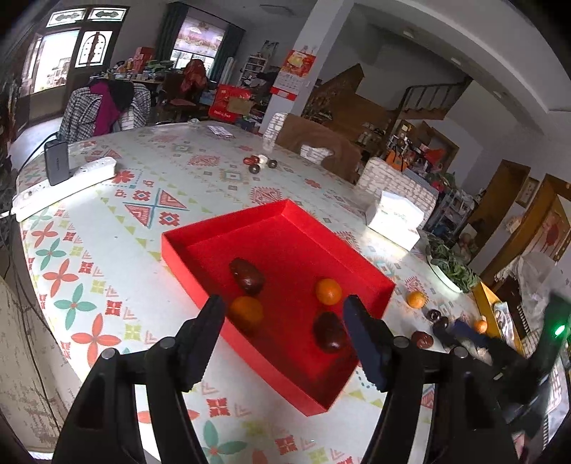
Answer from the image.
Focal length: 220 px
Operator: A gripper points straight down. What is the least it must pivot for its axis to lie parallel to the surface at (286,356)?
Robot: about 89 degrees
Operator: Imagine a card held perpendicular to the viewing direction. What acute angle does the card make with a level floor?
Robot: about 57 degrees
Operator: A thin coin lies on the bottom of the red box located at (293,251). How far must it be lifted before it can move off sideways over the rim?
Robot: about 3cm
